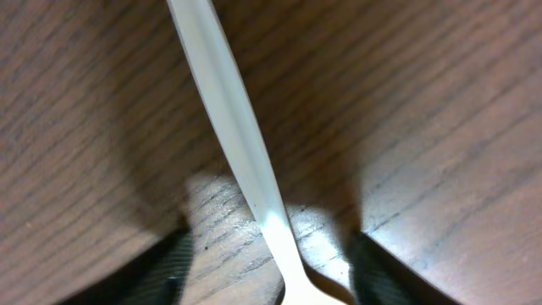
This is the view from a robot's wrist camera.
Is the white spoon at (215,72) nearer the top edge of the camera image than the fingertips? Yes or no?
yes
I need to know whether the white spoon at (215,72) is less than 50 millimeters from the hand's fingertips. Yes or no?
no
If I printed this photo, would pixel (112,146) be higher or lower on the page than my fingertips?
higher
